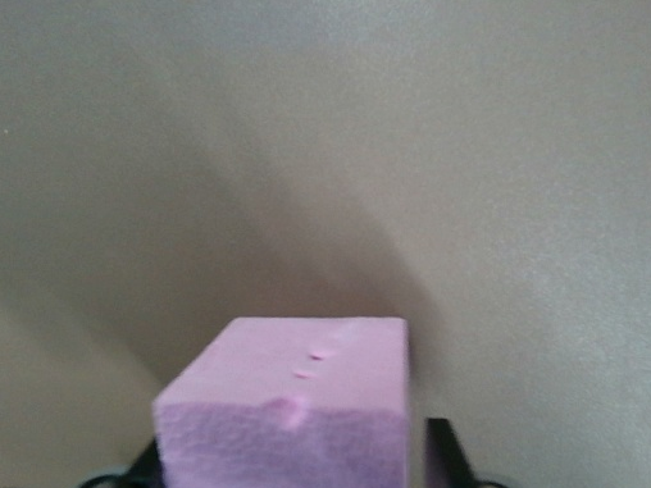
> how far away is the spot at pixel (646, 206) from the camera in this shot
About 15.1 cm.
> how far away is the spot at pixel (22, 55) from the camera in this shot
About 17.1 cm.
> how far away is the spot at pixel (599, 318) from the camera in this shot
About 15.9 cm.
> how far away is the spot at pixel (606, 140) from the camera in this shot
About 15.0 cm.
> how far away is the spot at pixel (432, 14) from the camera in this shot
About 15.1 cm.
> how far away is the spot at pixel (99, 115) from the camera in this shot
About 17.1 cm.
